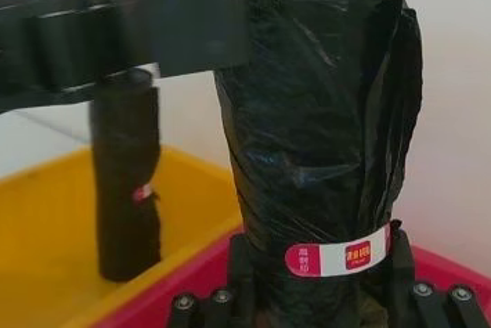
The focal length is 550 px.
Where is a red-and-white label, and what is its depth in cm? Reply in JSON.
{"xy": [310, 260], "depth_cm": 14.6}
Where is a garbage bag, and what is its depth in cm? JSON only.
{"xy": [322, 104], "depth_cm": 12.8}
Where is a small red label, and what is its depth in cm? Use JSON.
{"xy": [358, 252], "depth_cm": 14.8}
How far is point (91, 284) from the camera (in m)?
0.391
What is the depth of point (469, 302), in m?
0.146
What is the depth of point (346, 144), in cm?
13.3
